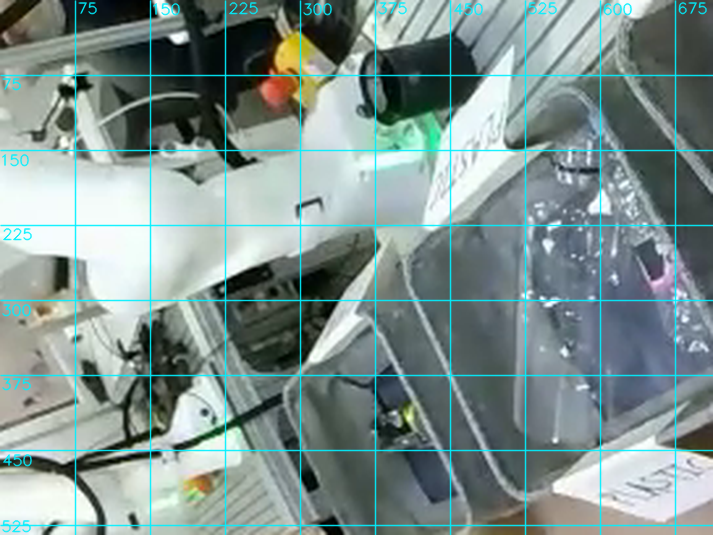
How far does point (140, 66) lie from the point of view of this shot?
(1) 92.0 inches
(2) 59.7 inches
1
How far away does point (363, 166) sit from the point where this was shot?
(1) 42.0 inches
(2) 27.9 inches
1
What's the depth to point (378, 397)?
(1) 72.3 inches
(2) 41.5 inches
2
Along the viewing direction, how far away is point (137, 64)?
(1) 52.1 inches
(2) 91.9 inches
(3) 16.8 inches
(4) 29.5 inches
2
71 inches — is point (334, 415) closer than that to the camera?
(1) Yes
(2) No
1
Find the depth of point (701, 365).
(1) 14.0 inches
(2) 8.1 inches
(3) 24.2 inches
3
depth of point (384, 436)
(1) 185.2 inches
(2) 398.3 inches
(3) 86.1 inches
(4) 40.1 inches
4
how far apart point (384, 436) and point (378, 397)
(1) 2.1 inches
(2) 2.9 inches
1
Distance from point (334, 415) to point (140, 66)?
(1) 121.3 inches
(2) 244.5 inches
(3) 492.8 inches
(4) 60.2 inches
4
